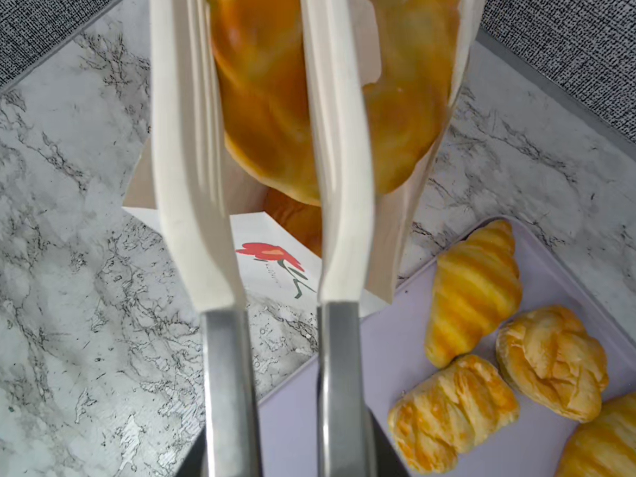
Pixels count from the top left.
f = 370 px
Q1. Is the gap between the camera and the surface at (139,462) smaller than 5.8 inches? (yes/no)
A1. No

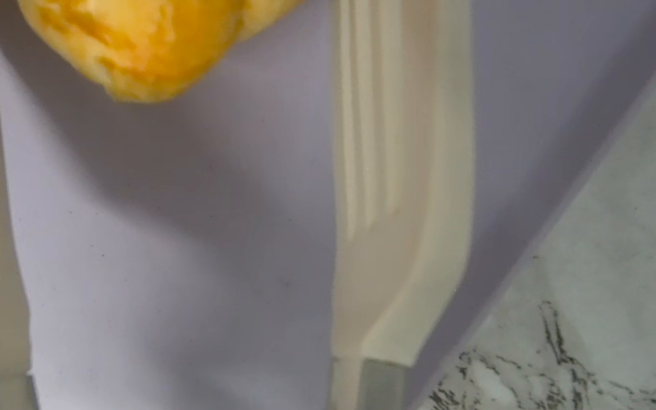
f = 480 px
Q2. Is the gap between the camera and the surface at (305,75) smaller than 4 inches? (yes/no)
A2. No

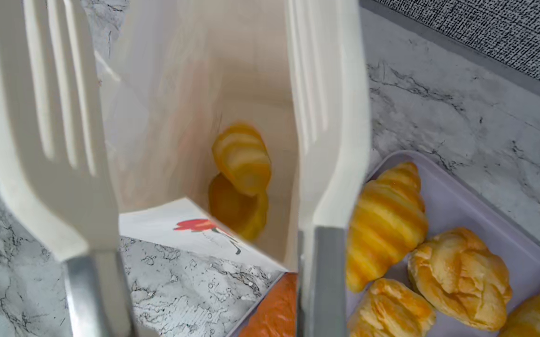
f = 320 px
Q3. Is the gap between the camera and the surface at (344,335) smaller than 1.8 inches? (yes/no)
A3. No

